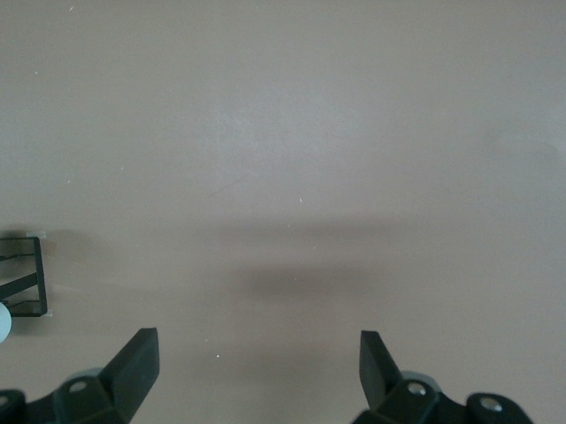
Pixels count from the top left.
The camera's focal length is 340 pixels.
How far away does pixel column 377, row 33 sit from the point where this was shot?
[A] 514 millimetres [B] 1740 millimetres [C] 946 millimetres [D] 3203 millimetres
A
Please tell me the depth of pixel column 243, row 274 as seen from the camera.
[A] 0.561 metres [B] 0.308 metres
A
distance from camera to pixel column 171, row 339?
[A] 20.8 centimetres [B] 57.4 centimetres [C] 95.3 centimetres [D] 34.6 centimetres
B
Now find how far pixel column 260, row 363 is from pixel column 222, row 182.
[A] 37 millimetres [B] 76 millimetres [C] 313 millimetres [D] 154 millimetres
C
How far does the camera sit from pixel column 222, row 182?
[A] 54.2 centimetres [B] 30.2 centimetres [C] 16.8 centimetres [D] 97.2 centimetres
A
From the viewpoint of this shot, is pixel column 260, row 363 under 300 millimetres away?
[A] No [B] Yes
A
